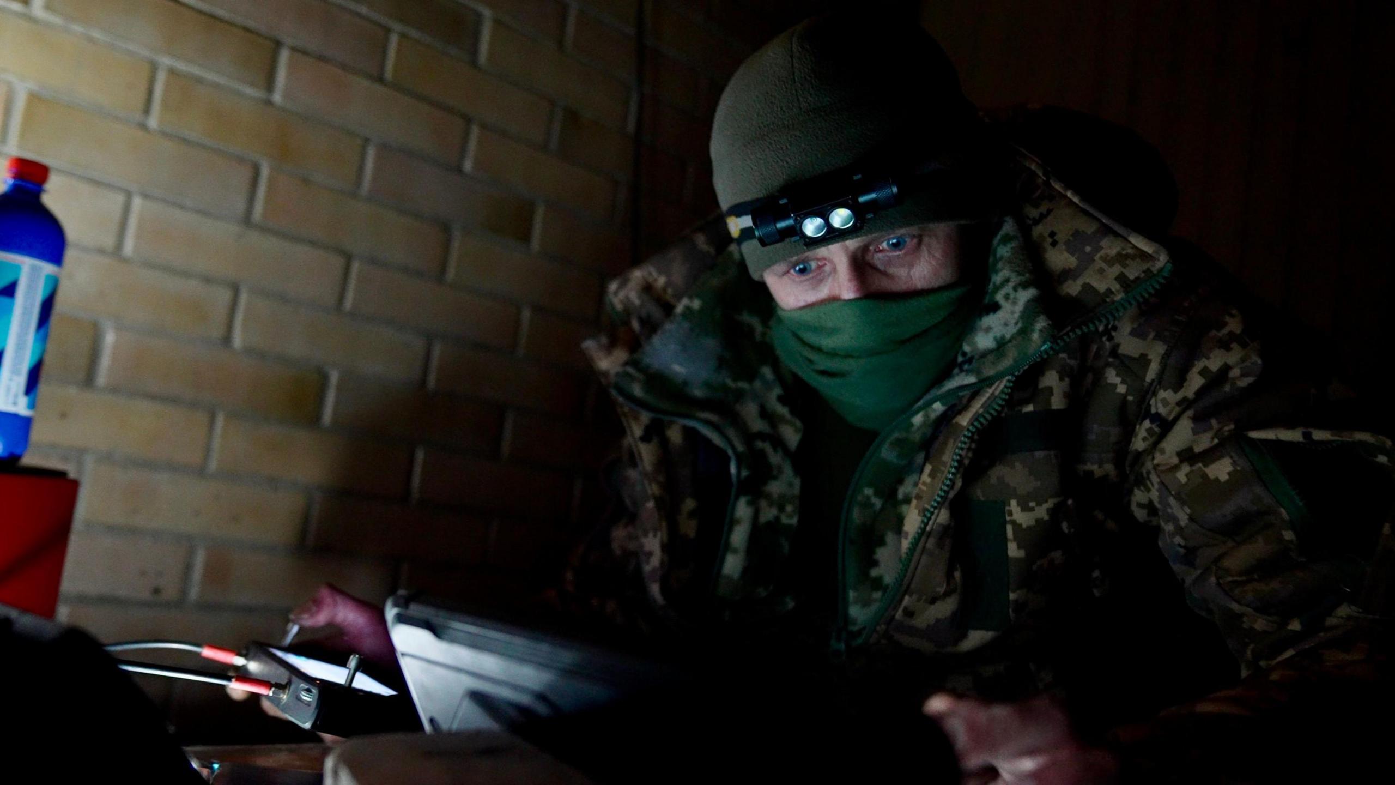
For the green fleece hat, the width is 0.210 m.
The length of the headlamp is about 0.186 m.
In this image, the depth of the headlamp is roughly 0.917 m.
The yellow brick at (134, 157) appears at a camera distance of 1.037 m.
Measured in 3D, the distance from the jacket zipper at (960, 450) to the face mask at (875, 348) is 0.106 m.
